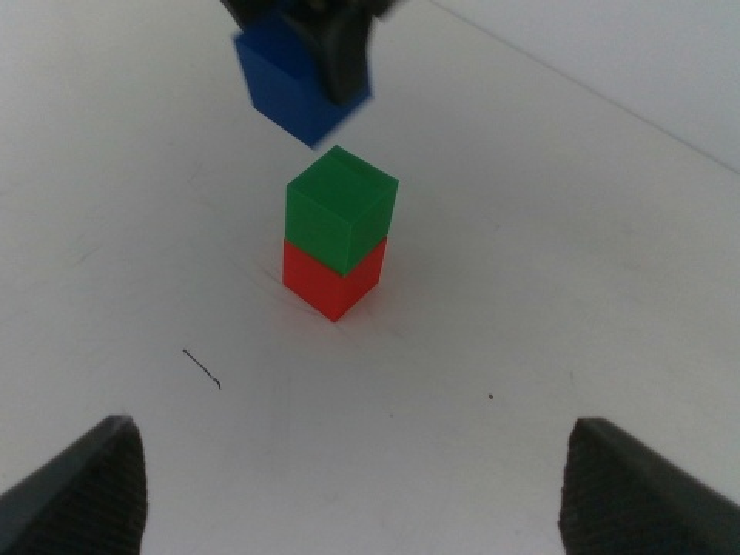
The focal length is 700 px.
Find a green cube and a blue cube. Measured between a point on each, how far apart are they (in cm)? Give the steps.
Green cube: at (343, 193), depth ≈ 41.2 cm
Blue cube: at (281, 71), depth ≈ 33.9 cm
Offset in the image plane ≈ 6.0 cm
Depth offset = 41.2 - 33.9 = 7.3 cm
Straight-line distance = √(offset in the image plane² + depth offset²) = √(6.0² + 7.3²) = 9.4 cm
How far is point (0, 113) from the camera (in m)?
0.581
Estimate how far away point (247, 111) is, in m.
0.600
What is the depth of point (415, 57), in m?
0.661
